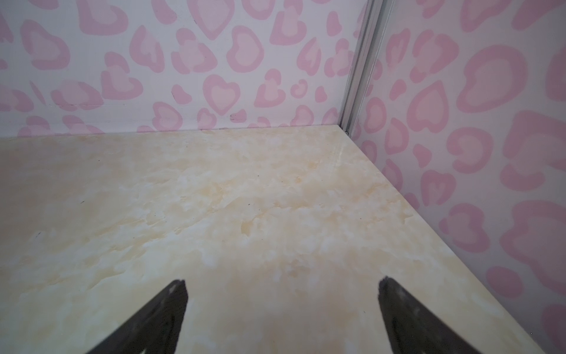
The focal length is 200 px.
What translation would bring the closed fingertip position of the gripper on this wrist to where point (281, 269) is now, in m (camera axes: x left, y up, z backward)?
(-0.001, -0.039, -0.113)

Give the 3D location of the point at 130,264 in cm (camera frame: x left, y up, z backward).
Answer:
(15.2, -8.1, -19.9)

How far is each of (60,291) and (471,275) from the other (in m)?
0.411

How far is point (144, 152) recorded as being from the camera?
0.335m

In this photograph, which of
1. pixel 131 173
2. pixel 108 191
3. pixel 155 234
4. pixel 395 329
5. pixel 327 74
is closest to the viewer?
pixel 395 329

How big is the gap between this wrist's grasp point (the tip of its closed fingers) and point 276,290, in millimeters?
110

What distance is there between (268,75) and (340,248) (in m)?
0.342

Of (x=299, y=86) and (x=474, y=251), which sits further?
(x=299, y=86)

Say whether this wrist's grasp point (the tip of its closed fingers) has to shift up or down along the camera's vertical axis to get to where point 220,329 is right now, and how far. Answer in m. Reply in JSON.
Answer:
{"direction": "down", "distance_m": 0.068}

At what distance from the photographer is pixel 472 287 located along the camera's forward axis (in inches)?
8.23

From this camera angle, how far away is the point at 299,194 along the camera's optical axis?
0.292 meters

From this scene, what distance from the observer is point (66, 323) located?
0.160m

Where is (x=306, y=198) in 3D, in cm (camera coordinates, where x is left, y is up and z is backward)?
(-3.6, -2.8, -28.5)

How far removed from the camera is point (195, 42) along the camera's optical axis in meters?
0.351

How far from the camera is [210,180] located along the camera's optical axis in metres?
0.297

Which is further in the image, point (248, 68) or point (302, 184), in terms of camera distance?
point (248, 68)

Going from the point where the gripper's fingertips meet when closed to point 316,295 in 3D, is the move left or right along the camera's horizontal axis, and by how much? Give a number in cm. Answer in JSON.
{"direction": "right", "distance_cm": 3.5}

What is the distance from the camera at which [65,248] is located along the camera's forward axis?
0.206 m

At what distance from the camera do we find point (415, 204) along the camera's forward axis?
357 millimetres

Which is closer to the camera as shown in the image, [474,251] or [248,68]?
[474,251]

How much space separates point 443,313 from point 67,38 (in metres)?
0.603

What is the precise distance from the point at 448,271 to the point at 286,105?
0.388 m

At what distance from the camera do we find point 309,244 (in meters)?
0.231

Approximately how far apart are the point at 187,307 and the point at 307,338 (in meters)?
0.106

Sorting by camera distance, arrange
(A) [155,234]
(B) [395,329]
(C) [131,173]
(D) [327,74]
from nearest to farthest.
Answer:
(B) [395,329] < (A) [155,234] < (C) [131,173] < (D) [327,74]

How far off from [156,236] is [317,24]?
42.5 centimetres

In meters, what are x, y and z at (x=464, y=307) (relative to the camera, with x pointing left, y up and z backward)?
(-0.180, -0.119, -0.194)
